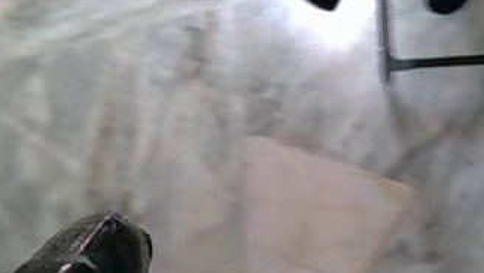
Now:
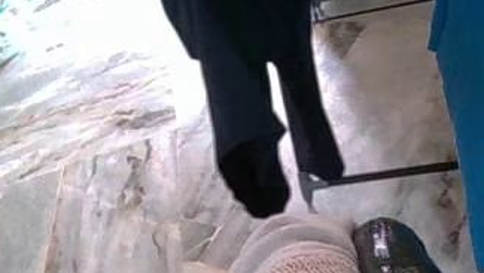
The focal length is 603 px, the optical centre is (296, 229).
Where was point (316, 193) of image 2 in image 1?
[395, 74]
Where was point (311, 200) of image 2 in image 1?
[390, 82]
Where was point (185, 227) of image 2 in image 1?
[249, 101]
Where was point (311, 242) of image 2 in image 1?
moved
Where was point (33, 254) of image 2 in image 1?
[85, 117]
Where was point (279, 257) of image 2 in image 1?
moved
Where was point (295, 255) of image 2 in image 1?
moved
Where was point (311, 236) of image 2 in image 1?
moved
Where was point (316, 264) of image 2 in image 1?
moved
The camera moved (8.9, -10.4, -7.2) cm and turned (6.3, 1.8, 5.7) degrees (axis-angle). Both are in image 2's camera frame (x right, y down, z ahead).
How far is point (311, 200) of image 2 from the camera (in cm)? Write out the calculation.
In image 1: (390, 82)
Lens distortion: small
With the camera's turn undone = (390, 82) rotated by (-6.3, -1.8, -5.7) degrees = (358, 144)
Disparity in y = 144 - 200 = -56 px
Pixels from centre = 144 - 229 = -85 px
Depth = (focal length × move down - pixels from centre × move ahead) / disparity = (603 × (-10.4) - (-85) × (-7.2)) / (-56) = (-6271.2 - 612) / (-56) = -6883.2 / (-56) = 122.9 cm
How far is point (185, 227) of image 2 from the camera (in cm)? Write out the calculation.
In image 1: (249, 101)
Lens distortion: small
With the camera's turn undone = (249, 101) rotated by (-6.3, -1.8, -5.7) degrees = (222, 175)
Disparity in y = 175 - 227 = -52 px
Pixels from centre = 175 - 229 = -54 px
Depth = (focal length × move down - pixels from centre × move ahead) / disparity = (603 × (-10.4) - (-54) × (-7.2)) / (-52) = (-6271.2 - 388.8) / (-52) = -6660 / (-52) = 128.1 cm
